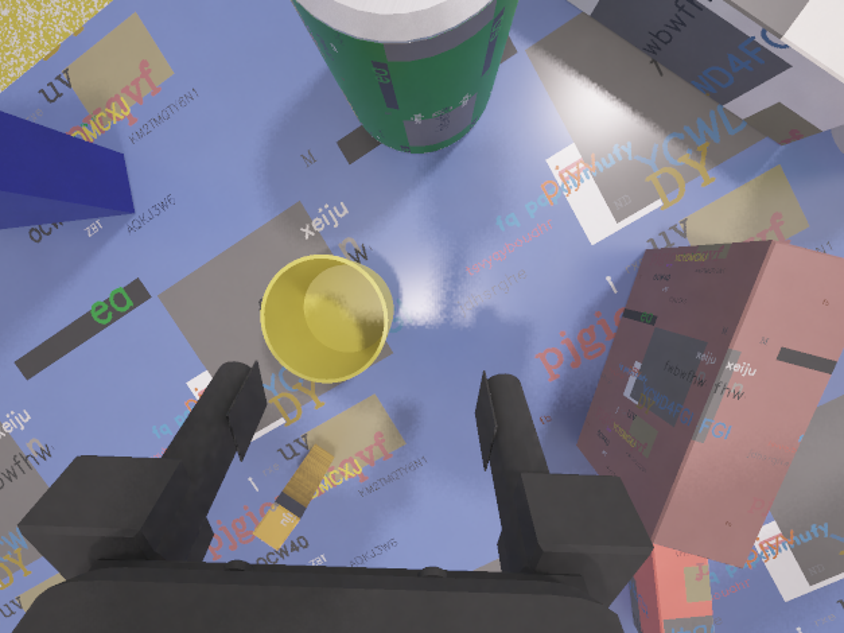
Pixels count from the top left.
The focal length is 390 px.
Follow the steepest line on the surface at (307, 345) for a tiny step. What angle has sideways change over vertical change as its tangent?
~4 degrees
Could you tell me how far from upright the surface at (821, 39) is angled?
~90 degrees
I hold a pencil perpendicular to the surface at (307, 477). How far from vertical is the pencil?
~90 degrees
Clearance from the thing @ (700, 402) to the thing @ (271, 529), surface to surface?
~14 centimetres
